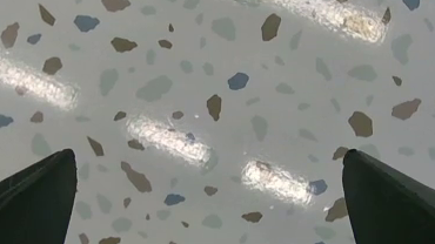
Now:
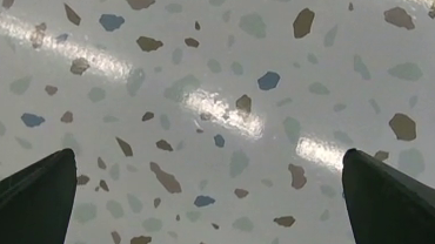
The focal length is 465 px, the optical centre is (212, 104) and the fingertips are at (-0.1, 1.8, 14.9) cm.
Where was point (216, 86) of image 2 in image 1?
[187, 86]
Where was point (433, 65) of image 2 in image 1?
[386, 67]
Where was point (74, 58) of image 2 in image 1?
[47, 58]
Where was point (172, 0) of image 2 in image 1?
[147, 3]
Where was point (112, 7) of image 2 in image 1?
[87, 9]
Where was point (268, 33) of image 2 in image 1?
[238, 36]
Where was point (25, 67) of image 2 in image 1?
out of view
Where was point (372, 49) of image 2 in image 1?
[332, 53]
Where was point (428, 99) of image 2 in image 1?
[382, 98]
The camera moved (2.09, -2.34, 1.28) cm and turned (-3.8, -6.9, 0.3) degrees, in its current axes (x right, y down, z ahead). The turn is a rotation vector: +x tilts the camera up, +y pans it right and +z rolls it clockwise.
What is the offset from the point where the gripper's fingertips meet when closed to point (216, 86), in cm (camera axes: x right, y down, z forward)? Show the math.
In image 1: (187, 86)
Lens distortion: small
With the camera's turn undone = (187, 86) rotated by (3.8, 6.9, -0.3) degrees = (243, 55)
Disparity in y = 55 − 86 = -31 px
Pixels from centre = 55 − 104 = -49 px
Depth = (focal length × move down − pixels from centre × move ahead) ÷ disparity = (465 × (-2.34) − (-49) × 1.28) ÷ (-31) = (-1088.1 − (-62.72)) ÷ (-31) = -1025.38 ÷ (-31) = 33.1 cm
Right of the camera = (x − centre x) × depth ÷ focal length = (216 − 212) × 33.1 ÷ 465 = 0.3 cm
Down from the camera = (y − centre y) × depth ÷ focal length = (86 − 104) × 33.1 ÷ 465 = -1.3 cm
Offset = (right, down, depth) − fingertips = (0.3, -1.3, 33.1) − (-0.1, 1.8, 14.9) = (0.4, -3.1, 18.2) cm
If I closed now, would that point be between the fingertips? no
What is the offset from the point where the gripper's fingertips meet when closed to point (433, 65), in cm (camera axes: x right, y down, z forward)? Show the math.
In image 1: (386, 67)
Lens distortion: small
With the camera's turn undone = (386, 67) rotated by (3.8, 6.9, -0.3) degrees = (455, 32)
Disparity in y = 32 − 65 = -33 px
Pixels from centre = 32 − 104 = -72 px
Depth = (focal length × move down − pixels from centre × move ahead) ÷ disparity = (465 × (-2.34) − (-72) × 1.28) ÷ (-33) = (-1088.1 − (-92.16)) ÷ (-33) = -995.94 ÷ (-33) = 30.2 cm
Right of the camera ≈ 14.5 cm
Down from the camera ≈ -2.6 cm
Offset = (right, down, depth) − fingertips = (14.5, -2.6, 30.2) − (-0.1, 1.8, 14.9) = (14.6, -4.4, 15.3) cm
If I closed now, would that point be between the fingertips? no
